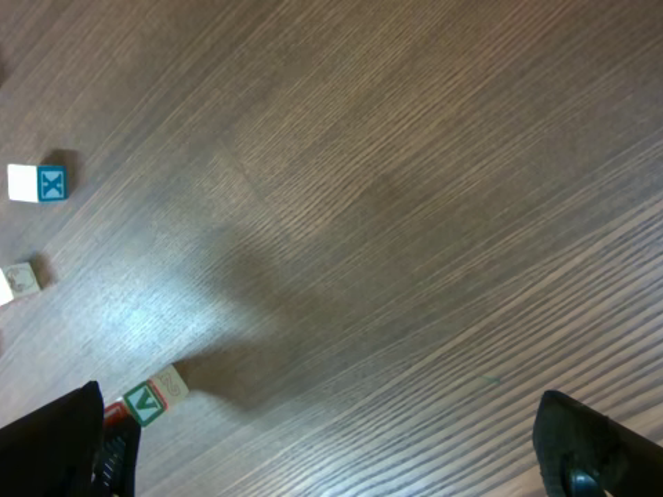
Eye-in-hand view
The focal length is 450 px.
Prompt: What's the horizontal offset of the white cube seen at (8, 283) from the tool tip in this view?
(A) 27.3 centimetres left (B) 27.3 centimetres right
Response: A

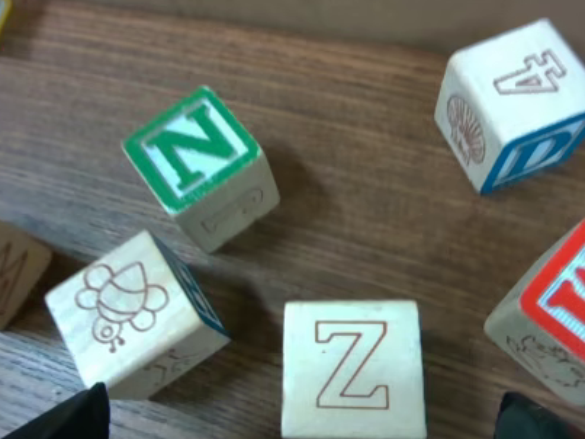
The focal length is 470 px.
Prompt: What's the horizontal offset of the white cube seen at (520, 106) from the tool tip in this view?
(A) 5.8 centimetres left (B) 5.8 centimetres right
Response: B

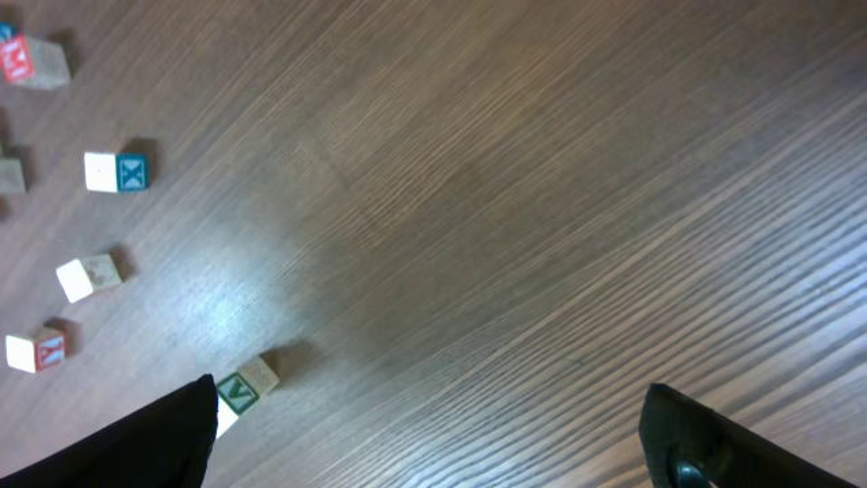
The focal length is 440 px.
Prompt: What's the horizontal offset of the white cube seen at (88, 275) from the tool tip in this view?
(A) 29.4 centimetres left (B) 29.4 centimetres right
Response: A

